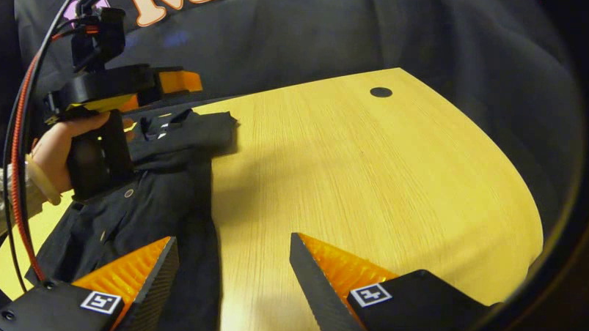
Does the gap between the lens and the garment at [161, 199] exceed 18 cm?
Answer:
Yep.
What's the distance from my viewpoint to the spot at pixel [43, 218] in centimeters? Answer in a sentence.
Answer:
I'd say 31.2 cm.
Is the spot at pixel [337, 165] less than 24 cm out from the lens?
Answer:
Nope.
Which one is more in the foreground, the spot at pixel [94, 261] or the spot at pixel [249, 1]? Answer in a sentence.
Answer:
The spot at pixel [94, 261] is nearer the lens.
